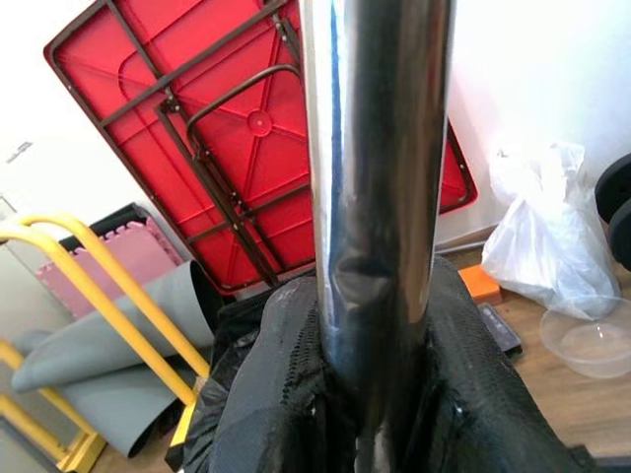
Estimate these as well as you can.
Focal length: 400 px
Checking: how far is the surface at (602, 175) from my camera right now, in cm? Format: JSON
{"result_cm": 92.3}

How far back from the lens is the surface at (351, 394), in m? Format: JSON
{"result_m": 0.069}

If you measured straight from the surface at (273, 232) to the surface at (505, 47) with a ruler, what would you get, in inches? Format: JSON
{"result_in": 30.5}

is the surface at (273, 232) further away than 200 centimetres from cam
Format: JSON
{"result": false}

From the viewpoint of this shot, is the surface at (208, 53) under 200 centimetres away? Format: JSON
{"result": true}

